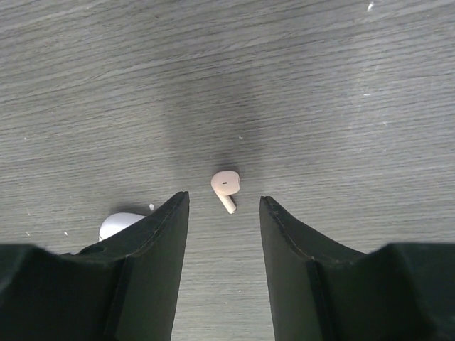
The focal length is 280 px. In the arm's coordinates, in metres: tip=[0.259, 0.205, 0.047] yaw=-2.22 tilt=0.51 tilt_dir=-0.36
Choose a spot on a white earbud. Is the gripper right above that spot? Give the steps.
White earbud: at (225, 181)
Where the gripper would land: (229, 187)
Gap right in the picture ≈ -0.003 m
Gap up in the picture ≈ 0.004 m
Picture right, in the arm's axes = (cos(yaw), sin(yaw)) = (cos(-2.22), sin(-2.22)) = (-0.605, -0.797)
Picture up, in the arm's axes = (-sin(yaw), cos(yaw)) = (0.797, -0.605)
Move = gap right × picture right + gap up × picture up = -0.003 × (-0.605, -0.797) + 0.004 × (0.797, -0.605) = (0.005, 0.000) m
Target = tip + move = (0.259, 0.205) + (0.005, 0.000) = (0.264, 0.205) m
Length of the move = √(0.005² + 0.000²) = 0.005 m
Lined up (within 0.02 m)? 0.005 < 0.02, so yes
